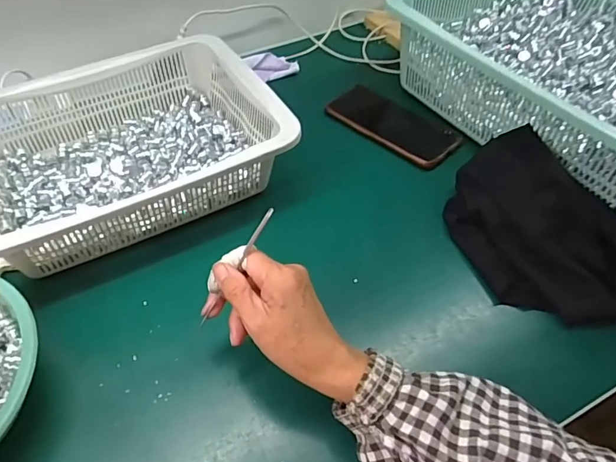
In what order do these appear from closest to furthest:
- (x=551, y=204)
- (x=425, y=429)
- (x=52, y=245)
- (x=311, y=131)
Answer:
(x=425, y=429), (x=52, y=245), (x=551, y=204), (x=311, y=131)

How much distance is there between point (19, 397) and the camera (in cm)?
30.8

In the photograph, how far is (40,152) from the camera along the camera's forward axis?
52.1 centimetres

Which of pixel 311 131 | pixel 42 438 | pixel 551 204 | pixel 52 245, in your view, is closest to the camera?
pixel 42 438

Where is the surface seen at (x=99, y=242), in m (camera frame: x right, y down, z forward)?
(-0.203, 0.011, 0.428)

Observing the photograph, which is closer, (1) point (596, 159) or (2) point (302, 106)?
(1) point (596, 159)

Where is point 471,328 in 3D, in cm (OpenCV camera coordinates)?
(14.7, 8.9, 43.4)

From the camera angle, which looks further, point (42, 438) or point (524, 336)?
point (524, 336)

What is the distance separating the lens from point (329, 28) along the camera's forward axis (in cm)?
74.2

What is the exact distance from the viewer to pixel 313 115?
2.049 feet

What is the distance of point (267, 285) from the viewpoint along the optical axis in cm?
31.9

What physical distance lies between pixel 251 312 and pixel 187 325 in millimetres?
118

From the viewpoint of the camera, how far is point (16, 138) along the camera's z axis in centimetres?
52.9

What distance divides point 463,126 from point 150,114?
39.5 cm

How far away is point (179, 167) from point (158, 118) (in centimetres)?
10.6

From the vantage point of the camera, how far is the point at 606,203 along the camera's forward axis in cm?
48.1

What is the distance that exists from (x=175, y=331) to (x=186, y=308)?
2.6 cm

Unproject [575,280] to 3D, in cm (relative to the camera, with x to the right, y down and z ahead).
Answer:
(24.0, 4.5, 44.5)

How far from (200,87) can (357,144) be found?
0.218 metres

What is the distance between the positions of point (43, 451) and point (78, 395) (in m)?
0.048

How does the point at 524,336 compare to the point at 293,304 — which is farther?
the point at 524,336

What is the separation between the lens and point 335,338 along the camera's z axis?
13.05 inches

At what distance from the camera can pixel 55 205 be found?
1.524 feet
